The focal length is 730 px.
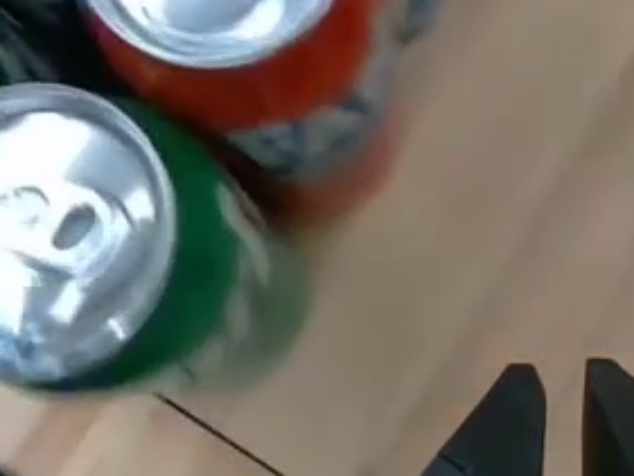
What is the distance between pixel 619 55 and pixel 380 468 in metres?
0.186

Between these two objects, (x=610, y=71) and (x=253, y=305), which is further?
(x=610, y=71)

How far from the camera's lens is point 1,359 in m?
0.149

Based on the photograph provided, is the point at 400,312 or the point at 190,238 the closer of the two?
the point at 190,238

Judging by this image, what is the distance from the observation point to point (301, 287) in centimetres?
26.0

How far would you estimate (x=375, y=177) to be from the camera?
256mm

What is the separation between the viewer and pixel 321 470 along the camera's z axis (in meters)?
0.250

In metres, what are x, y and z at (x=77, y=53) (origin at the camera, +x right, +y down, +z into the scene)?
(-0.056, -0.044, 0.195)

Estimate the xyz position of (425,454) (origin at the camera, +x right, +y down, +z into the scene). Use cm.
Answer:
(4.3, 8.7, 28.7)

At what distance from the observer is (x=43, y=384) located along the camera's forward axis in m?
0.156

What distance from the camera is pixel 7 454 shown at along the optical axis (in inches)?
12.35

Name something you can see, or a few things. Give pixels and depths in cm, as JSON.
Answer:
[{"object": "cans", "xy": [37, 233], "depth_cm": 14.2}]

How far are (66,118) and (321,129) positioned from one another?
5.9 cm

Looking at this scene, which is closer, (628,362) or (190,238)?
(190,238)

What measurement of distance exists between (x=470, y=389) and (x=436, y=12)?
0.147 m

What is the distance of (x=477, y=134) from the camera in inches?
10.35

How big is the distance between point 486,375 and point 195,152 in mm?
174

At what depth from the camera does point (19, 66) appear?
0.181m
